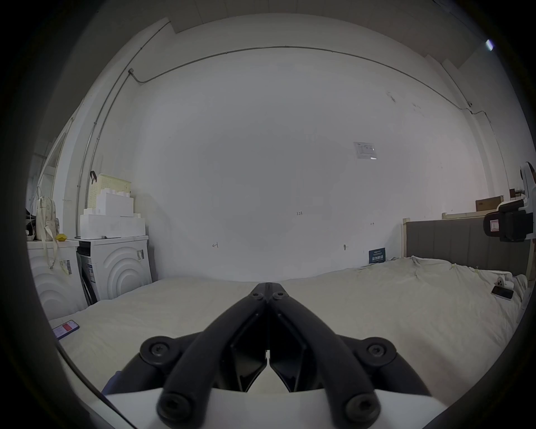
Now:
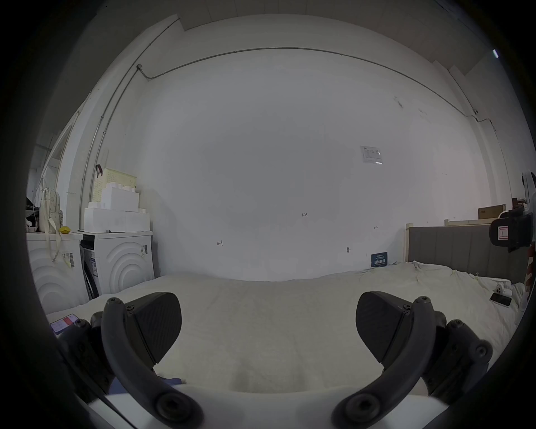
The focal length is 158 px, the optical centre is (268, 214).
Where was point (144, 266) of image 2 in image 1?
[141, 271]
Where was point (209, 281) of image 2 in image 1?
[206, 283]
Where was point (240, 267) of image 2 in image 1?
[236, 269]
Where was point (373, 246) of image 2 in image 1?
[371, 242]
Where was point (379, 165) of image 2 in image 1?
[373, 160]
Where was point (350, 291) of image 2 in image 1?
[348, 289]
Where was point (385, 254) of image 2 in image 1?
[383, 250]
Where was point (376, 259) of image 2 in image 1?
[373, 256]
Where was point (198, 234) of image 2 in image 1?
[193, 237]
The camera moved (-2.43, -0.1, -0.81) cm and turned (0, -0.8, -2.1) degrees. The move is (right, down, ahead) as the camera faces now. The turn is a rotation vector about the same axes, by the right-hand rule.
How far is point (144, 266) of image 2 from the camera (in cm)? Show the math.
Same point in image 1: (141, 271)
Lens distortion: too large to triangulate
Depth: about 94.5 cm
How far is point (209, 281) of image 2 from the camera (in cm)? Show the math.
Same point in image 1: (206, 283)
Lens distortion: too large to triangulate
Depth: about 100.8 cm
